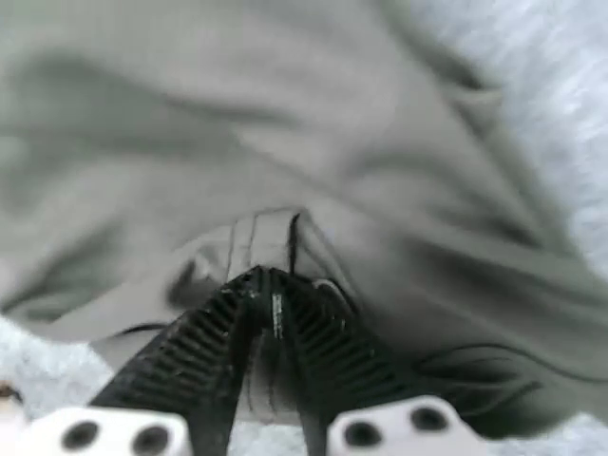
Measure the point at (78, 374) to the point at (79, 129), straight line. Measure in centimetres.

13

Hey, which is nearer the camera, the point at (78, 374) or the point at (79, 129)?

point at (79, 129)

Please determine whether the point at (72, 393) is closer to the camera than the point at (240, 331).

No.

how far away is the point at (72, 393) from the point at (506, 192)
Measure in centimetres.

22

Check: the point at (506, 192) nearer than 6 centimeters to camera?

No.

